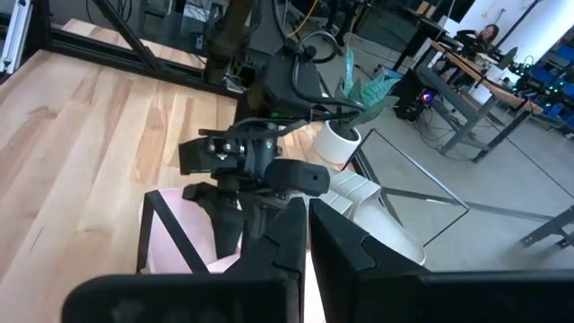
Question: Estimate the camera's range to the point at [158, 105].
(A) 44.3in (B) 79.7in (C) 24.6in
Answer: (C)

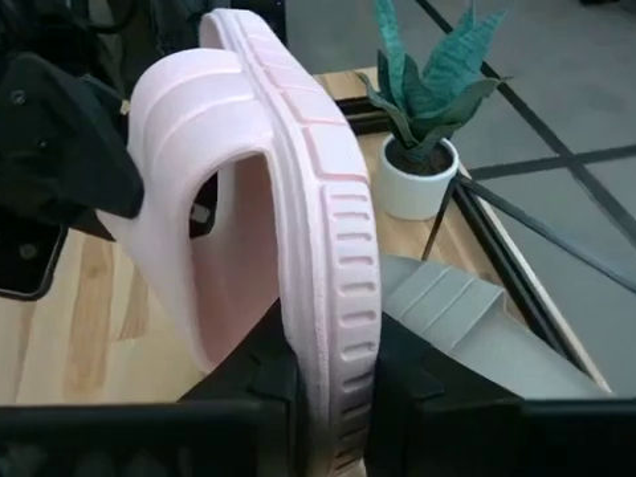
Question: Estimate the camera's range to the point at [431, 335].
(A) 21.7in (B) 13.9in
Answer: (B)

